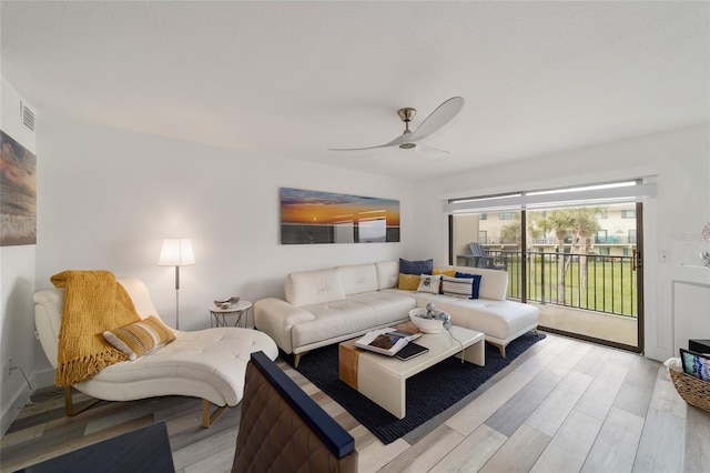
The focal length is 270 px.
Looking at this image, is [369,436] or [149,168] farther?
[149,168]

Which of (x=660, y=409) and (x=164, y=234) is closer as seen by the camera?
(x=660, y=409)

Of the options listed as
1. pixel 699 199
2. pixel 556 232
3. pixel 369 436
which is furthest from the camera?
pixel 556 232

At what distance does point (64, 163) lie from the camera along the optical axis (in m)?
2.42

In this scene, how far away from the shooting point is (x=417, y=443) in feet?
5.53

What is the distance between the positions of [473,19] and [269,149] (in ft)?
8.33

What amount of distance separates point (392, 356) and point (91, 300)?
2281mm

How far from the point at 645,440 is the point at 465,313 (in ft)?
5.22

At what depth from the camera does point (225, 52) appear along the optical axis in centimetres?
159

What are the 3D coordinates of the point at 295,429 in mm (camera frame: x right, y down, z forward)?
(-141, 457, 652)

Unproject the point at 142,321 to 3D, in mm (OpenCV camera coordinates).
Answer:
(-1703, 680, 2199)

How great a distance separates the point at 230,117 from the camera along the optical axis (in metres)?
2.41

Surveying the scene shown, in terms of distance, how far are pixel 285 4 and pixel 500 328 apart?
3148mm

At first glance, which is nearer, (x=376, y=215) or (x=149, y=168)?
(x=149, y=168)

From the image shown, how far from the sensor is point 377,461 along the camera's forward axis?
155cm

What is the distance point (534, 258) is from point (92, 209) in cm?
561

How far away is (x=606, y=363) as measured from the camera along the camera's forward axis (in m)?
2.68

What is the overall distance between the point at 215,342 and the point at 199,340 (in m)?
0.17

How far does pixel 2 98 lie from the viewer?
181 cm

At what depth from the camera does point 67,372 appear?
178cm

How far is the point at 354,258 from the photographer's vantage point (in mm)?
4395

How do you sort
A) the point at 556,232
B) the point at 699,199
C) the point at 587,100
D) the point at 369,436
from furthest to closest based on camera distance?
1. the point at 556,232
2. the point at 699,199
3. the point at 587,100
4. the point at 369,436

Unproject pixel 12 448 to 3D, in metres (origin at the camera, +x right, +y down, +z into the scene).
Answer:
(-2.07, 1.28, 1.66)
